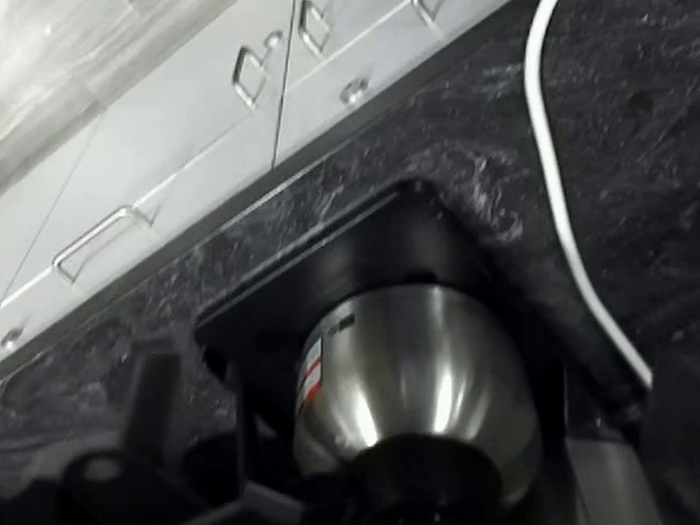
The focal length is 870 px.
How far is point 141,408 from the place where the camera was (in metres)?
0.130

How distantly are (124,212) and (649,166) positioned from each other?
0.468 metres

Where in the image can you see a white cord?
[547, 144]

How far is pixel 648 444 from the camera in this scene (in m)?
0.166

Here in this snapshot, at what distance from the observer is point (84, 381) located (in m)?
0.698

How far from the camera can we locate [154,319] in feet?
2.193

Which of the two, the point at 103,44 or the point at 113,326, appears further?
the point at 103,44

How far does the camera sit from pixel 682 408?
15.4 cm

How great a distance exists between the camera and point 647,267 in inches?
25.31

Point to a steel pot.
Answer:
(419, 369)

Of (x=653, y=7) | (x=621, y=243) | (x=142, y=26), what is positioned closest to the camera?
(x=653, y=7)

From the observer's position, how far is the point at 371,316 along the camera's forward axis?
0.625 m

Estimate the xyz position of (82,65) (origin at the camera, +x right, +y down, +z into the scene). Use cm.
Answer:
(-45.8, -33.8, 145.1)

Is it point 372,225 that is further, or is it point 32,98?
point 32,98

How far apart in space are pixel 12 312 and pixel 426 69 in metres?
0.481

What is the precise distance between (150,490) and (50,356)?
2.030 feet

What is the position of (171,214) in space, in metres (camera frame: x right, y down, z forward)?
(-0.152, -0.041, 0.725)

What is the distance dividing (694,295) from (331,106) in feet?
0.975

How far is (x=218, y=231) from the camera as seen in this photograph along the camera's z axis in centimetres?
63.3
